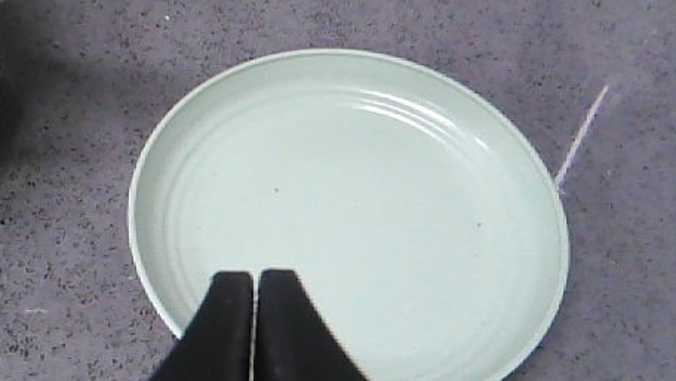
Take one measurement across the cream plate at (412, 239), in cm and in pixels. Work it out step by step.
Real size ≈ 19.6 cm
Endpoints: (146, 146), (562, 292)
Size in the image = sqrt((562 - 146)^2 + (292 - 146)^2) = 441 px
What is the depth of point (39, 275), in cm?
34.3
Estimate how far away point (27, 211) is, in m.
0.365
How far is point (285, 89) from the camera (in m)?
0.394
